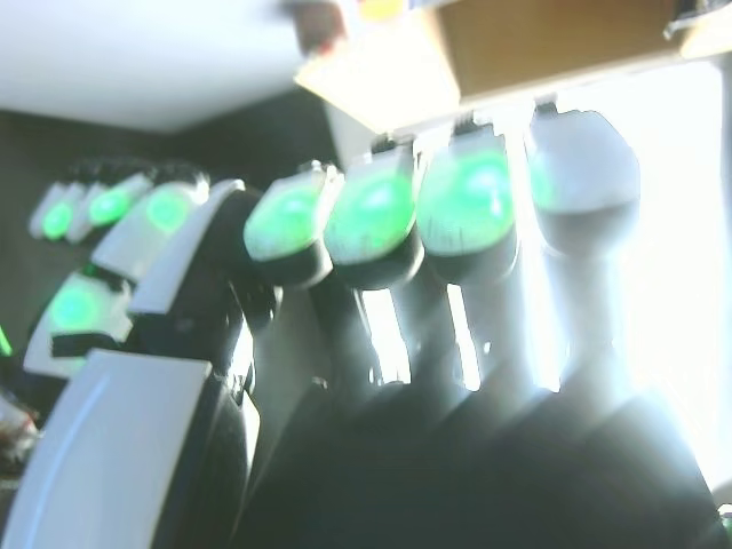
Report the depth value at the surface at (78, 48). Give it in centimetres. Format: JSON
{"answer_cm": 34.2}
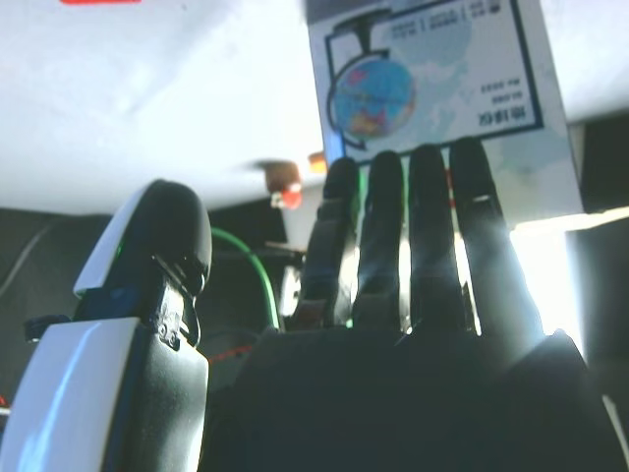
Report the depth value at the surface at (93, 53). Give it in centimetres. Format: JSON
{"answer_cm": 20.0}
